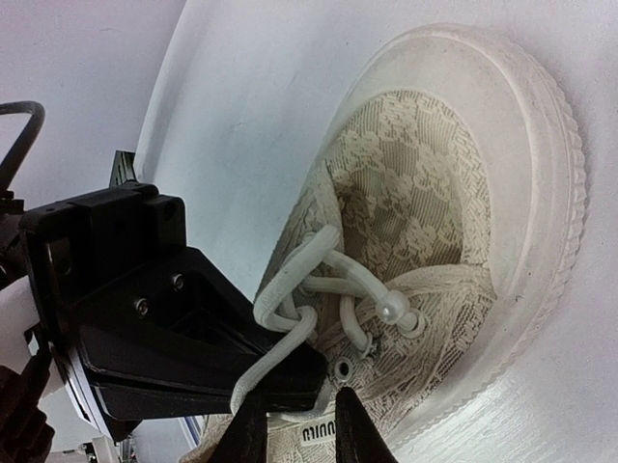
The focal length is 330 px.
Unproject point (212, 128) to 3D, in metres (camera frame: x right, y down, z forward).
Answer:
(-0.084, -0.098, 0.298)

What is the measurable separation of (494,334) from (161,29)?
0.598m

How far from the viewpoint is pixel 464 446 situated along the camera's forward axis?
0.361 ft

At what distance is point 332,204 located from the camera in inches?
4.30

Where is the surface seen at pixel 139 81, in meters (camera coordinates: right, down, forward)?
(-0.283, -0.263, 0.493)

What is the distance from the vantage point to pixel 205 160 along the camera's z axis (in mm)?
306

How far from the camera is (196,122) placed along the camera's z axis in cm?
33.0

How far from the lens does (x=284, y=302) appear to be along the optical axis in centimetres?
10.5

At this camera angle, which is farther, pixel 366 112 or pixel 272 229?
pixel 272 229

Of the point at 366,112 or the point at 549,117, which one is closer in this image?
the point at 549,117

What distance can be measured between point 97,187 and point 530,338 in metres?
0.703

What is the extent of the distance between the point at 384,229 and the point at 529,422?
0.314 ft

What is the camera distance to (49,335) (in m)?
0.093

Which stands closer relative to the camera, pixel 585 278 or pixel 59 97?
pixel 585 278

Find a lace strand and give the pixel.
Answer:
(280, 352)

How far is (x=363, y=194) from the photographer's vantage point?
11.8 cm

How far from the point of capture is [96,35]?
15.88 inches

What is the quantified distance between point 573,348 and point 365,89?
114mm
